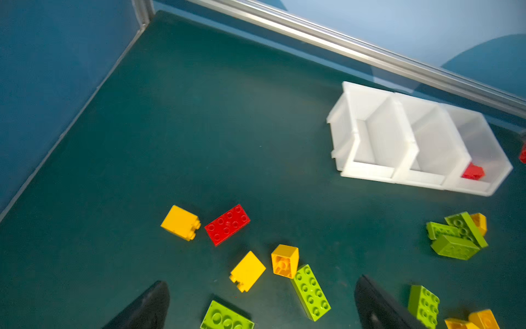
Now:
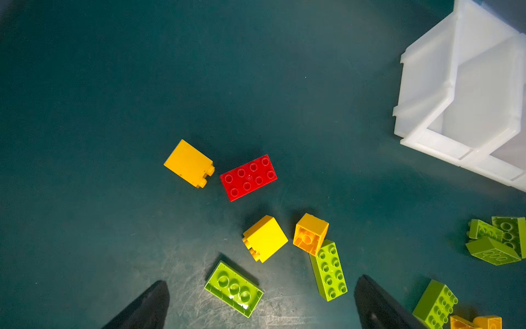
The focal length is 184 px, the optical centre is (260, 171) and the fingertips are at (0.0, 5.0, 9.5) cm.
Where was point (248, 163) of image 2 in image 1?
[225, 213]
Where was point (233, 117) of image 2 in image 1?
[211, 182]
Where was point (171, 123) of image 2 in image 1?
[164, 195]
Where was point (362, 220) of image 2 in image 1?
[331, 242]
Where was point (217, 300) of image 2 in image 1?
out of view
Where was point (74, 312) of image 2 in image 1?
out of view
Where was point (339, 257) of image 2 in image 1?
[315, 276]
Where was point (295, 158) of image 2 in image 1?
[263, 202]
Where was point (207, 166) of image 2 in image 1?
[194, 220]
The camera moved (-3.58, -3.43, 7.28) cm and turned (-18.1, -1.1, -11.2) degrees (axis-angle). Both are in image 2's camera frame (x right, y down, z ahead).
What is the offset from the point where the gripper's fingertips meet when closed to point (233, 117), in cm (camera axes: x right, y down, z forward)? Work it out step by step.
Same point in image 1: (211, 182)
Lens distortion: small, but non-square pixels can throw off triangulation
Depth ~ 23.9 cm
Right of the camera ~ -3.5 cm
Down from the camera ~ -6.6 cm
From the fingertips = (right, down, depth) - fingertips = (-3.5, -6.6, 23.9) - (0.0, 5.0, 9.5) = (-3.5, -11.6, 14.4) cm
Between the fingers? no
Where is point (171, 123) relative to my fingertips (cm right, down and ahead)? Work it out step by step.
Same point in image 1: (164, 195)
Lens distortion: small
With the camera's turn undone = (164, 195) rotated by (18.1, 1.1, 11.2) degrees = (169, 117)
Parallax in y = 117 - 123 = -6 px, too small to triangulate
Depth ~ 22.1 cm
Right of the camera ~ -10.7 cm
Down from the camera ~ -5.5 cm
From the fingertips = (right, down, depth) - fingertips = (-10.7, -5.5, 22.1) - (0.0, 5.0, 9.5) = (-10.7, -10.5, 12.6) cm
Between the fingers? no
